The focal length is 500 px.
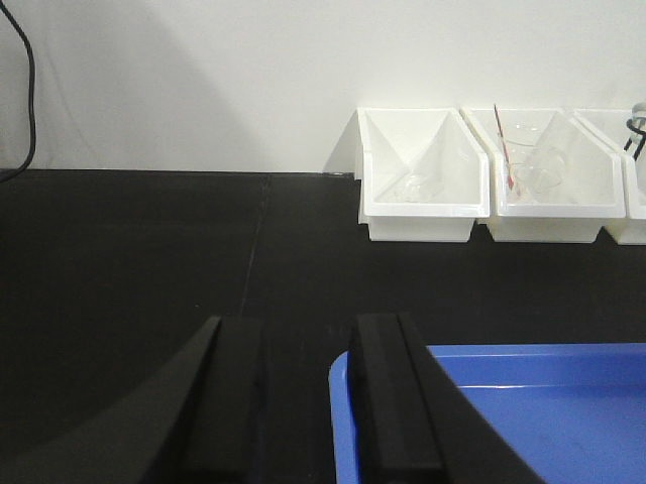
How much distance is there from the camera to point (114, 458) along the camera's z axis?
6.4cm

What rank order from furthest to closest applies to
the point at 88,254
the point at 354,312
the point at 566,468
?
the point at 88,254
the point at 354,312
the point at 566,468

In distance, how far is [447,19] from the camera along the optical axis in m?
0.707

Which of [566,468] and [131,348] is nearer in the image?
[566,468]

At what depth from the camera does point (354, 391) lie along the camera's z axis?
0.098 metres

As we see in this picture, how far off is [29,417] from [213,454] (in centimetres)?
44.5

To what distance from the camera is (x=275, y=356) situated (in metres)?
0.493

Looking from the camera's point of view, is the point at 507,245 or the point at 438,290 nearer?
the point at 438,290

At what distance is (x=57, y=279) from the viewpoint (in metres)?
0.592

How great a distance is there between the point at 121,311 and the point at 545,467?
43.0 centimetres

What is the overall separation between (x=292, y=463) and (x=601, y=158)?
1.733ft

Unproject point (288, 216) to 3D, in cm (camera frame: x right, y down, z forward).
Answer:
(-3.3, -0.7, 72.1)

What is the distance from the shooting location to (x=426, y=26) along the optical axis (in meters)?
0.712

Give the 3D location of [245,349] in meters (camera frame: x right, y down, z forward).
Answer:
(-0.013, 0.025, 0.098)

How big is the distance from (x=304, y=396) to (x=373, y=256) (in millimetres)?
230

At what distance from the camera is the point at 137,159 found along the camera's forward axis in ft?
2.699

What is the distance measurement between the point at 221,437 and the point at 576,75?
0.832m

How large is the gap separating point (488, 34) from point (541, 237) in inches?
11.79

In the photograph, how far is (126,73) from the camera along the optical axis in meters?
0.743

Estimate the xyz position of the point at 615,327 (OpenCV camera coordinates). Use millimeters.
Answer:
(317, 111, 523)

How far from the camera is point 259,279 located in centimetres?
59.7

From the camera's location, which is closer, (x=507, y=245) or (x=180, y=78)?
(x=507, y=245)

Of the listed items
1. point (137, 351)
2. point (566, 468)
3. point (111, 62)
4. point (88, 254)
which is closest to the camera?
point (566, 468)
